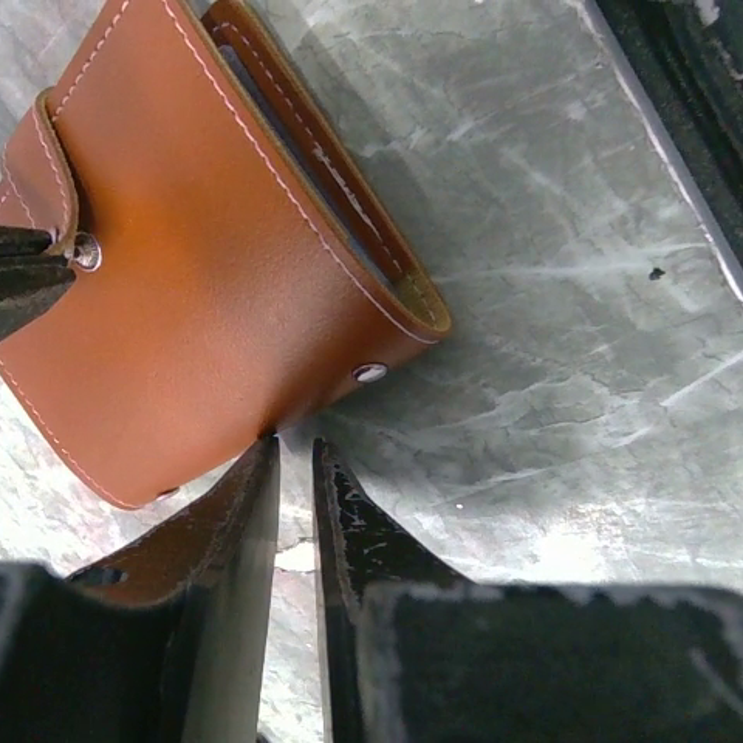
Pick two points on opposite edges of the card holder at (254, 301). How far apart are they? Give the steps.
True span ≈ 7.9 cm
Edge pixels: (57, 84), (281, 426)
Span in pixels = √((281 - 57)² + (426 - 84)²) = 409 px
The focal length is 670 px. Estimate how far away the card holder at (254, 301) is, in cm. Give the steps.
Distance from the camera = focal length × true span / span in pixels = 670 × 7.9 / 409 = 12.9 cm
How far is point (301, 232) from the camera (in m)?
0.112
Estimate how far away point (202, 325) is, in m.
0.132
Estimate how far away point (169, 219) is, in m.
0.125
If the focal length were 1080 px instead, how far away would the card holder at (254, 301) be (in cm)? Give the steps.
Distance from the camera = focal length × true span / span in pixels = 1080 × 7.9 / 409 = 20.9 cm
